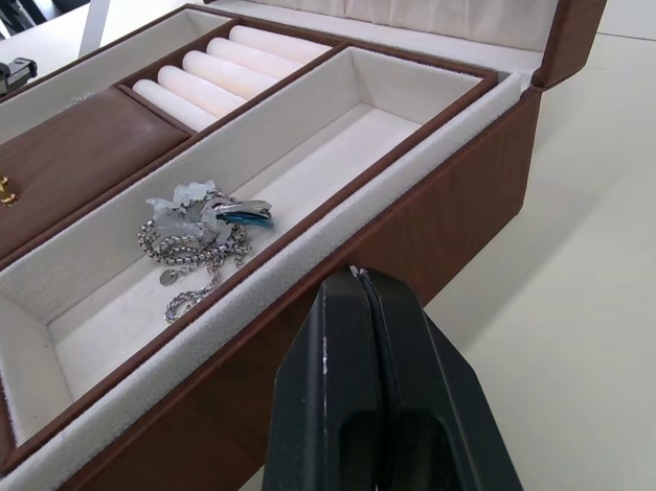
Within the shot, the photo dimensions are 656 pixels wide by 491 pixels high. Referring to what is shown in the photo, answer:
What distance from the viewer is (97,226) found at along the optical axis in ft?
0.446

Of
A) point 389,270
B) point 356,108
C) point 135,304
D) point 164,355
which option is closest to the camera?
point 164,355

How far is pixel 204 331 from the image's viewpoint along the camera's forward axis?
8.3 cm

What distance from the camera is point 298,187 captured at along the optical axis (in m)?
0.151

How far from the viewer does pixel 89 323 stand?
0.451ft

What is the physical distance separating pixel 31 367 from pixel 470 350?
0.429 feet

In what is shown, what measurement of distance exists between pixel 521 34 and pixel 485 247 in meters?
0.072

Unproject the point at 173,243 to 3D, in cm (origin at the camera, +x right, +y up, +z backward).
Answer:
(-5.2, 0.0, -13.7)

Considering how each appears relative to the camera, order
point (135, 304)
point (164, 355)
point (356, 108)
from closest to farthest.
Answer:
point (164, 355) < point (135, 304) < point (356, 108)

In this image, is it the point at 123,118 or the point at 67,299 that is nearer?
the point at 67,299

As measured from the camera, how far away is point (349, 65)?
0.539ft

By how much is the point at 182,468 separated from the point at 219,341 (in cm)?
3.1

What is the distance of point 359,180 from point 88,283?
106 mm

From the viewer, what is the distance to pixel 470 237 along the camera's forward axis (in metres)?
0.136

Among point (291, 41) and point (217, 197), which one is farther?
point (291, 41)

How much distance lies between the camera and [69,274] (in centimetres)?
13.8

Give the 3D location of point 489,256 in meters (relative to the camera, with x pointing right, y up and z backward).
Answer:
(0.059, -0.004, -0.149)

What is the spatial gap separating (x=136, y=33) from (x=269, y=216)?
7.09 inches

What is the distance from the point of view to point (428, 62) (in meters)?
0.138

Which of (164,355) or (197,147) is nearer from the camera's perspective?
(164,355)

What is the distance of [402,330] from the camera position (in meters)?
0.069

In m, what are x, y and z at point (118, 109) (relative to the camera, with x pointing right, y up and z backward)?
(-0.099, 0.064, -0.189)

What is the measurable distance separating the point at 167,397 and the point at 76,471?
0.020 meters
